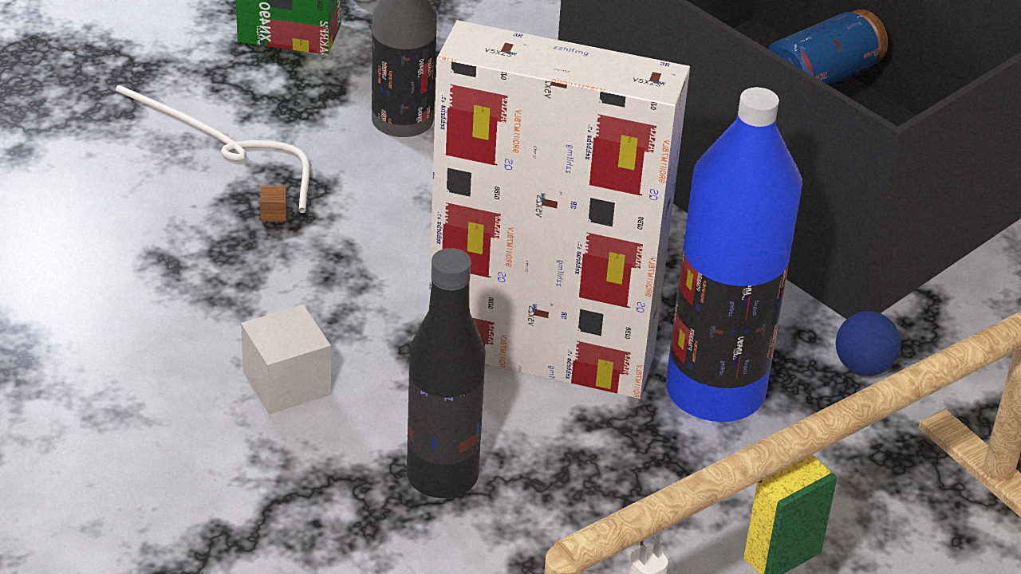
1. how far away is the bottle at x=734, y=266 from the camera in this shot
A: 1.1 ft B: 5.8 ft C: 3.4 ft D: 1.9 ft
B
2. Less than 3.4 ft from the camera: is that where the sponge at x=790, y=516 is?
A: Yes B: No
B
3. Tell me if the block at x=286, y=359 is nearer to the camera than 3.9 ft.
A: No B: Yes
A
